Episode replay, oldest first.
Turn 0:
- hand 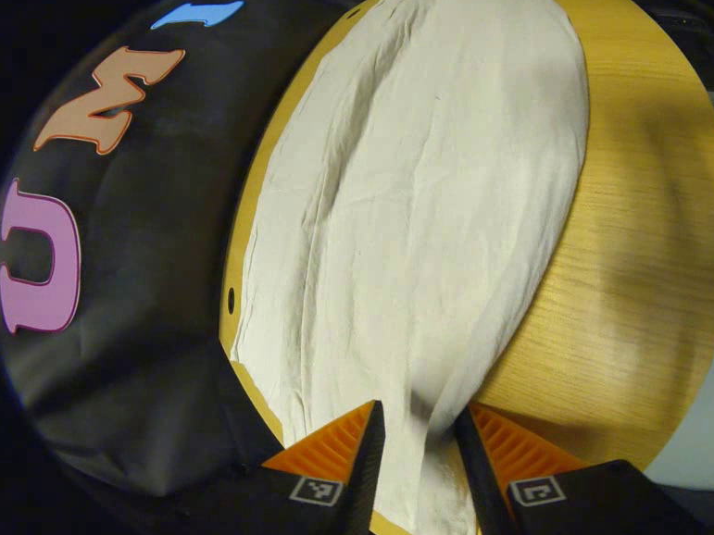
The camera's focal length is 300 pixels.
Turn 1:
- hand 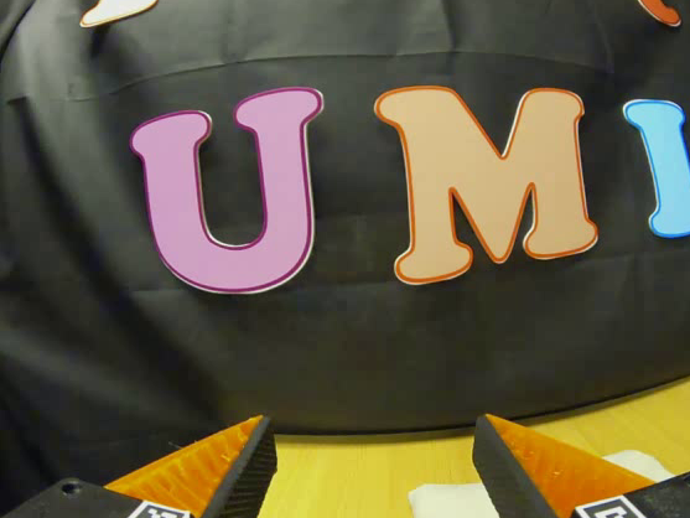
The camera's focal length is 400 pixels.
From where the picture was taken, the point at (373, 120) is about 54.1cm away.
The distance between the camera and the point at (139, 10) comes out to 55.7cm.
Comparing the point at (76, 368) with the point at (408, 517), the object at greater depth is the point at (76, 368).
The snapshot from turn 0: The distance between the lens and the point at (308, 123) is 34.8cm.
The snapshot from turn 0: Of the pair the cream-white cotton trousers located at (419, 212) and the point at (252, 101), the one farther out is the point at (252, 101).
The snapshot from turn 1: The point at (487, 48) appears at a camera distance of 53.4cm.
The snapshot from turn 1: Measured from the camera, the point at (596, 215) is 53.6cm away.
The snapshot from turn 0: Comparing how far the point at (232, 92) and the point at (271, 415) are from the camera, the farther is the point at (232, 92).
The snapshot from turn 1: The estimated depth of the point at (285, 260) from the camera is 56.0cm.
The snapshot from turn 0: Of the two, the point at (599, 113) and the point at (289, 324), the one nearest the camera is the point at (599, 113).
